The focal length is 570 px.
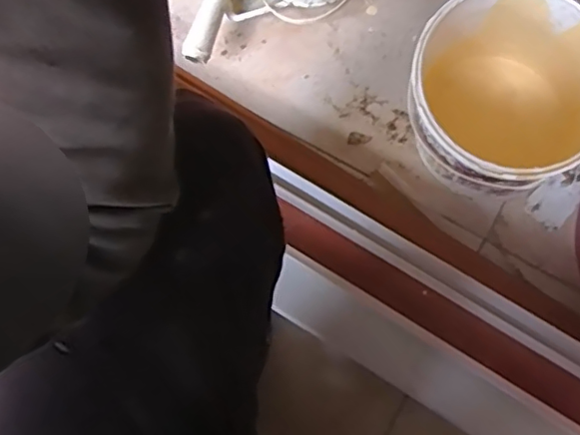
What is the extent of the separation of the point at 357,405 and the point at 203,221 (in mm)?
373

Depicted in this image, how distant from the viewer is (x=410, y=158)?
0.64m

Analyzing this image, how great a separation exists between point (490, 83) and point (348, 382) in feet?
1.20

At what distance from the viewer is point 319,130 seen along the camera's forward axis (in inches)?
26.43

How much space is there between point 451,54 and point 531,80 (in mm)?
98

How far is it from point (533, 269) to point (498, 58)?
24.1cm

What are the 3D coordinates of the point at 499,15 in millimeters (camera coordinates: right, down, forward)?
(207, -199, 517)

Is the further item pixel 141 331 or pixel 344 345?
pixel 344 345

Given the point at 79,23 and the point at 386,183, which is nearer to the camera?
the point at 79,23

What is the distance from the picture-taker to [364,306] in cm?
58.1

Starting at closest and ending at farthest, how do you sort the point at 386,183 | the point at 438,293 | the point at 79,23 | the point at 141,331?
the point at 79,23, the point at 141,331, the point at 438,293, the point at 386,183

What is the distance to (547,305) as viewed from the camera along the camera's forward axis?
593mm

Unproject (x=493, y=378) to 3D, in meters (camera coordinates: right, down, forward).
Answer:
(0.195, 0.151, 0.542)

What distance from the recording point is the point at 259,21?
69.5 cm

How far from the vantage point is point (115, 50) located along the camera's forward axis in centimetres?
22.2

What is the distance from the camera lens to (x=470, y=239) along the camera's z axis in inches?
24.64

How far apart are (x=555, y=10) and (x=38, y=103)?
44.4 centimetres

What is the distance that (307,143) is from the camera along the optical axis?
26.26 inches

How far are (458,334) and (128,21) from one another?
445 mm

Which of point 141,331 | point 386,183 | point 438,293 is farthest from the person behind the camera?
point 386,183

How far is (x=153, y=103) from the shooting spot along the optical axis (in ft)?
0.80

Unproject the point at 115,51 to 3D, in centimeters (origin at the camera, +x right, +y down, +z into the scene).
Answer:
(-6.3, -6.3, 22.2)

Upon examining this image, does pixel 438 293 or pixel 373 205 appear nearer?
pixel 438 293
